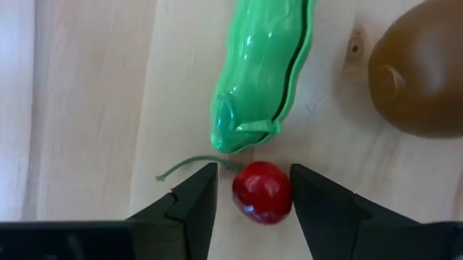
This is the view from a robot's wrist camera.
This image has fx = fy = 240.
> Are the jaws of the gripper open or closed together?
Open, with a gap between them
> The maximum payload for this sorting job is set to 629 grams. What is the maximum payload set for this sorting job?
The maximum payload is set to 629 grams.
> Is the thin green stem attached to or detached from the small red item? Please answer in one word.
Attached
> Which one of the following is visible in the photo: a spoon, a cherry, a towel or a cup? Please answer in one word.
Cherry
> The small red cherry at (262, 191) — how wide is it in reality?
27 mm.
